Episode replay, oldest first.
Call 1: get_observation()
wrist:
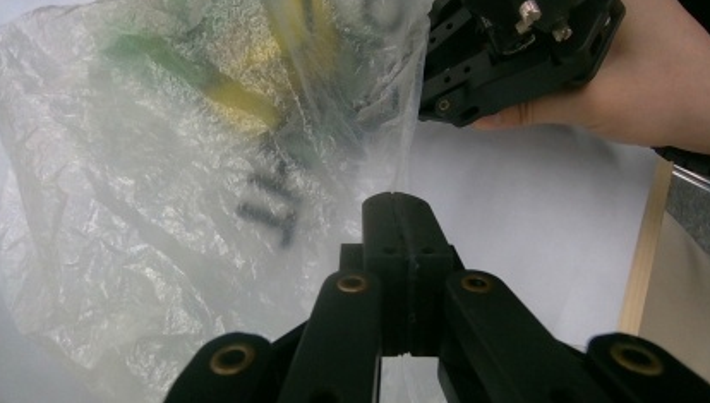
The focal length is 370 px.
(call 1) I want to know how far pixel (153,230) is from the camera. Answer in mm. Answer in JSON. {"estimate_mm": 191}
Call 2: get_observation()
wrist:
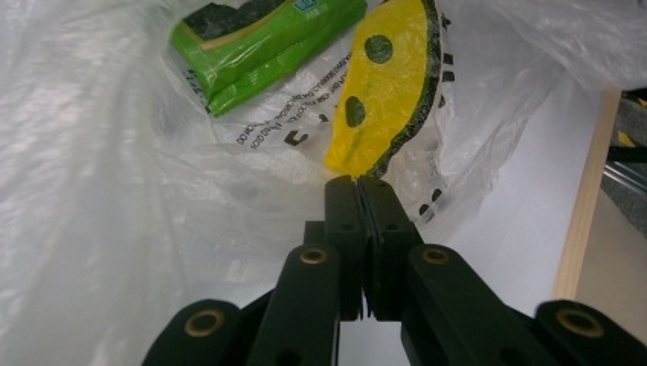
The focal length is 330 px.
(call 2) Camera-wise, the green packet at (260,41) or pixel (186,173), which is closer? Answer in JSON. {"estimate": "pixel (186,173)"}
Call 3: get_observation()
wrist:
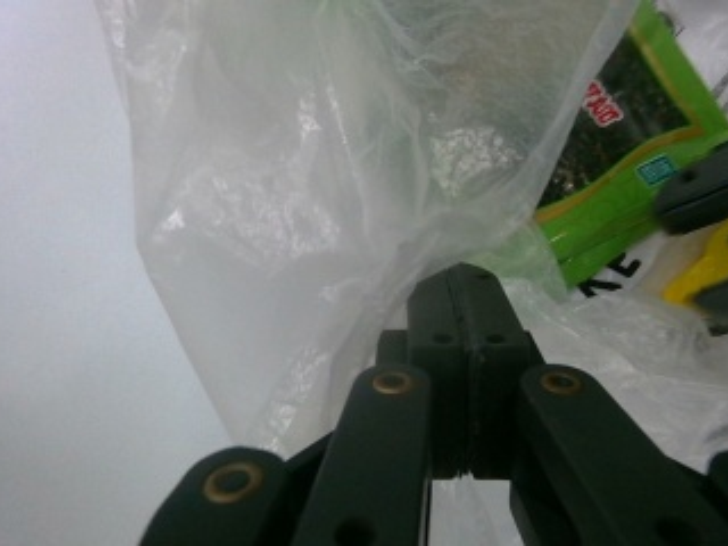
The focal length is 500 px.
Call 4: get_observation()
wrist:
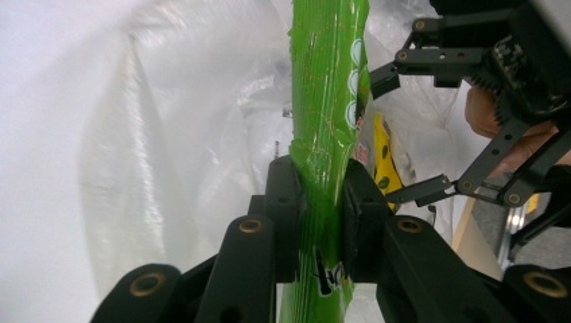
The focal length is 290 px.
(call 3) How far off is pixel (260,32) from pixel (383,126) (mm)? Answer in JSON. {"estimate_mm": 57}
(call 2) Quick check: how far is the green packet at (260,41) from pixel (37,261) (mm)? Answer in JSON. {"estimate_mm": 132}
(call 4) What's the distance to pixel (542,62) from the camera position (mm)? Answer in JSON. {"estimate_mm": 142}
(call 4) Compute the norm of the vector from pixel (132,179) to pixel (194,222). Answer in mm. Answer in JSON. {"estimate_mm": 56}
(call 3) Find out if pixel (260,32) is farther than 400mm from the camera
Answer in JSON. {"estimate": false}
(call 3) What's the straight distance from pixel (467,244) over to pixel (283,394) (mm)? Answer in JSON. {"estimate_mm": 62}
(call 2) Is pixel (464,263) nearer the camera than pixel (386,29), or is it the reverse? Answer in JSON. {"estimate": "pixel (464,263)"}
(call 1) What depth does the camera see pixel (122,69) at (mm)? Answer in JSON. {"estimate_mm": 210}
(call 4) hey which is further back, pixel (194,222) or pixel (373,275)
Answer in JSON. {"estimate": "pixel (194,222)"}
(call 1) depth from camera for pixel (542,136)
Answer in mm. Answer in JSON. {"estimate_mm": 249}
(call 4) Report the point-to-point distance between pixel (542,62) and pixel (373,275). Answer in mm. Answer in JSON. {"estimate_mm": 143}
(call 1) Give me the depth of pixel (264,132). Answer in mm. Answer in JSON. {"estimate_mm": 207}
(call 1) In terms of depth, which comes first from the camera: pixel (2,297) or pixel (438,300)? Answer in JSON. {"estimate": "pixel (438,300)"}
